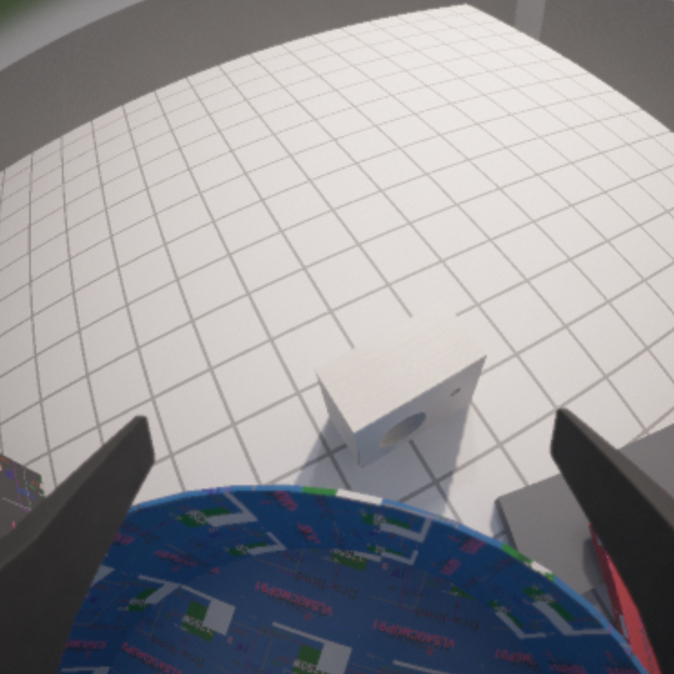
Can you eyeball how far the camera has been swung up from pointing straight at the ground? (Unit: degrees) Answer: 32°.
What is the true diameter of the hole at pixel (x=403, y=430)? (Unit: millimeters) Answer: 27 mm.
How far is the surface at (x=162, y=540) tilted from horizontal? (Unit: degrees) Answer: 87°.
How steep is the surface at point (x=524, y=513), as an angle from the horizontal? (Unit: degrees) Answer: 0°.
